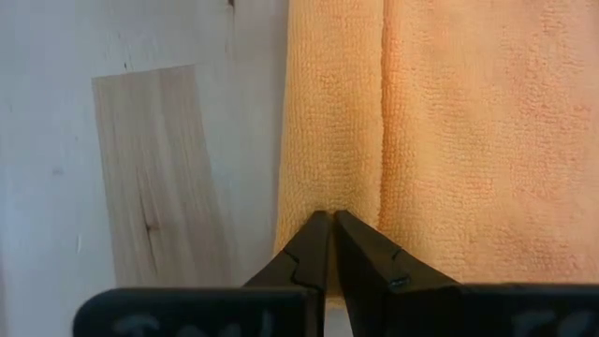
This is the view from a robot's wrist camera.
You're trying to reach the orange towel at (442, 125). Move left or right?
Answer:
Right!
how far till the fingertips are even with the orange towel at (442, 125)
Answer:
Approx. 16 mm.
